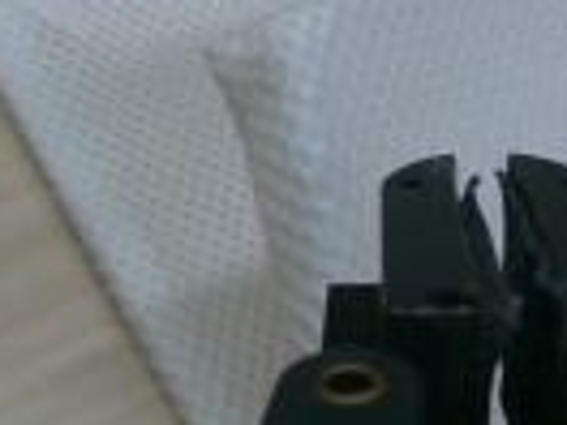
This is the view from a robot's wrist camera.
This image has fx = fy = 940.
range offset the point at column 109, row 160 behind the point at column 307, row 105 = 9 cm
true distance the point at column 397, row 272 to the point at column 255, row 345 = 13 cm
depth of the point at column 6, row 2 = 25 cm
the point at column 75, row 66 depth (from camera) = 25 cm
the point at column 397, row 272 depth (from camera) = 9 cm
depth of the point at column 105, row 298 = 22 cm
